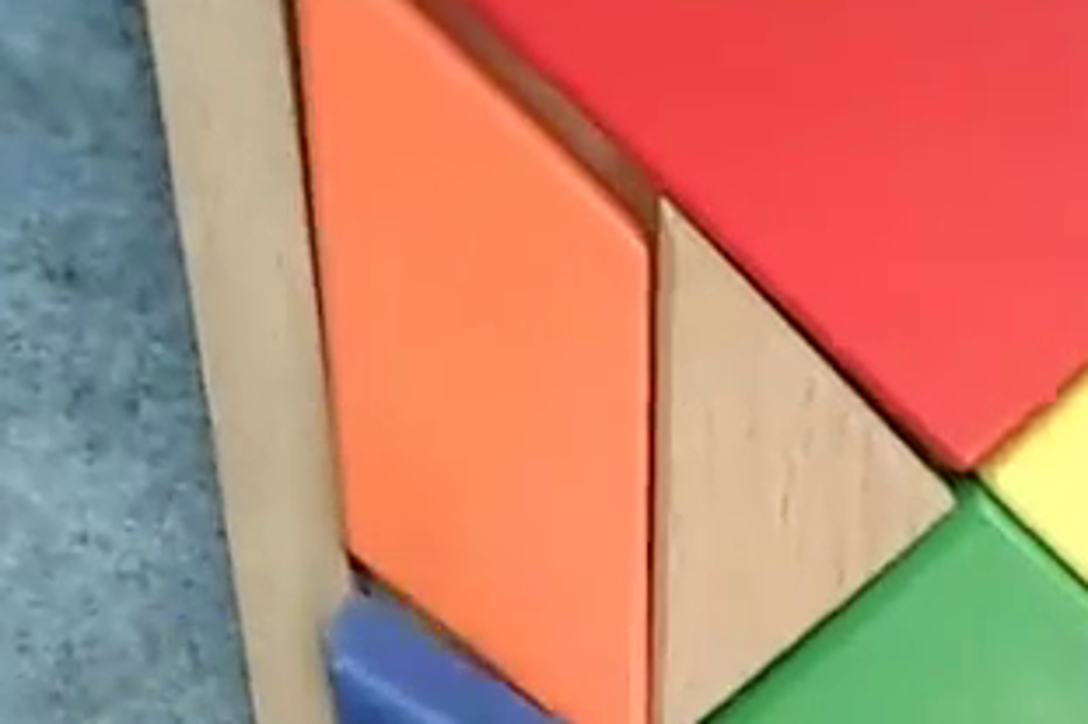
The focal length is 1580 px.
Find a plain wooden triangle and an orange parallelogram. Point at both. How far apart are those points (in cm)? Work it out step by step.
Plain wooden triangle: at (767, 480), depth ≈ 13.0 cm
Orange parallelogram: at (474, 362), depth ≈ 12.7 cm
Offset across the image ≈ 2.6 cm
Depth offset = 13.0 - 12.7 = 0.3 cm
Distance = √(offset across the image² + depth offset²) = √(2.6² + 0.3²) = 2.6 cm
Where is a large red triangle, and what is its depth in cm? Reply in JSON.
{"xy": [995, 82], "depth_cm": 11.7}
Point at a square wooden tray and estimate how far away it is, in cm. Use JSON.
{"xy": [208, 257], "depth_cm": 12.6}
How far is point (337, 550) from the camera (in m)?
0.136
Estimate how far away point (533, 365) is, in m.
0.127
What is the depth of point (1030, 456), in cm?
12.8
